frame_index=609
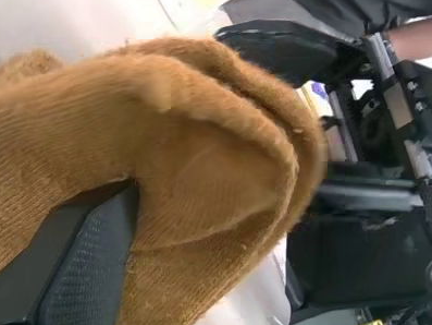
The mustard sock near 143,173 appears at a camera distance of 10.6 cm.
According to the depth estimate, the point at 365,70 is 18.2 cm from the camera.
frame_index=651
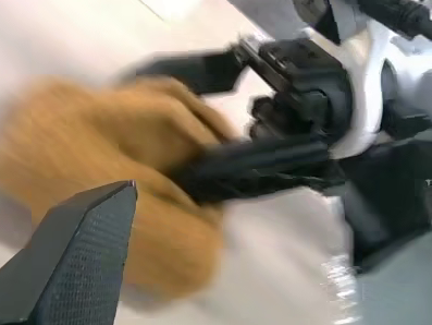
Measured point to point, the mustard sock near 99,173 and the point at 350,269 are 18.6 cm apart.
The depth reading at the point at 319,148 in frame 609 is 10.6 cm.
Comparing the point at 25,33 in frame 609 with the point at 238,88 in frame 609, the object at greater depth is the point at 25,33 in frame 609.
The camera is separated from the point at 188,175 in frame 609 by 10.5 cm.
